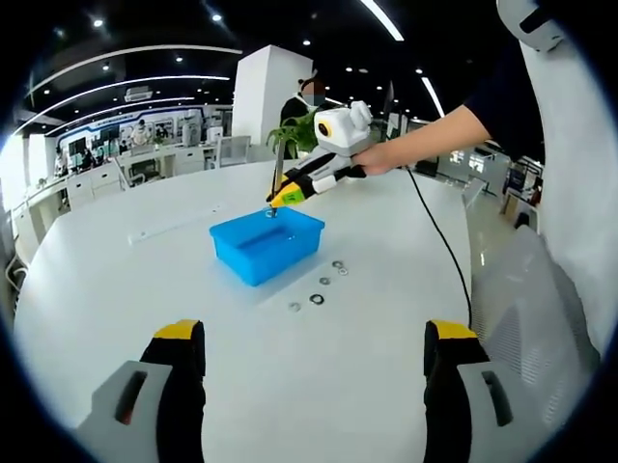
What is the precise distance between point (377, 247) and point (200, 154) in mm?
2567

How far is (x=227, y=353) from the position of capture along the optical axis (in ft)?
0.564

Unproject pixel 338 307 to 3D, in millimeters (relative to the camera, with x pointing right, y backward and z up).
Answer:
(33, -254, -98)

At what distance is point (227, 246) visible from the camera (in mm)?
268

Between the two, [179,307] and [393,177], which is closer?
[179,307]

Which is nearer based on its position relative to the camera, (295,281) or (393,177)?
(295,281)

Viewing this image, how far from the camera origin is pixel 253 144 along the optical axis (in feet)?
9.758

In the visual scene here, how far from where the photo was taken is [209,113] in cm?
459.4

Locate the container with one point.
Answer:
[266, 246]

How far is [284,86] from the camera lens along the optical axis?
9.059 feet

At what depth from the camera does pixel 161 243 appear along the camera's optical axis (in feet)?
1.076

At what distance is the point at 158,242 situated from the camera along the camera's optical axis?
32.9 cm

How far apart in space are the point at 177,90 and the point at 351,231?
20.497ft

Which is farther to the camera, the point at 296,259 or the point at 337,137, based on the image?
the point at 296,259

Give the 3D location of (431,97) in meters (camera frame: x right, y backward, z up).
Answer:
(2.915, -3.610, 3.342)

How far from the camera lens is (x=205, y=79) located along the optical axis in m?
3.491

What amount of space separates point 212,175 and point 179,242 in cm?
62.4

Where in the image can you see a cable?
(443, 238)
